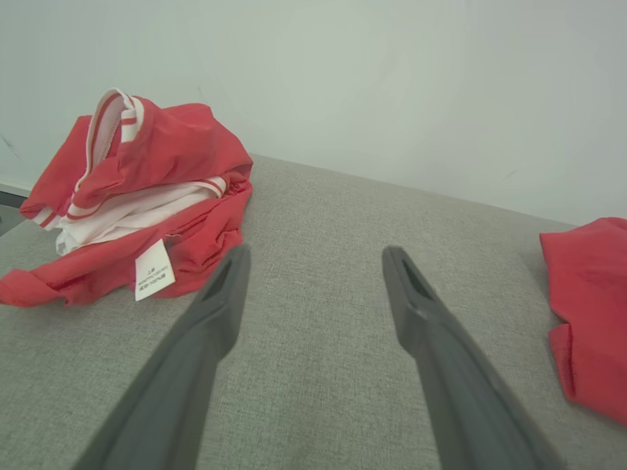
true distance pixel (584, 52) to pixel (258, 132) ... 53.1 cm
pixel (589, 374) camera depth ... 19.7 cm
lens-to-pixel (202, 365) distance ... 7.0 cm
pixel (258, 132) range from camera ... 61.9 cm
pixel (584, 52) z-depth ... 49.6 cm
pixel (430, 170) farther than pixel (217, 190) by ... 32.7 cm
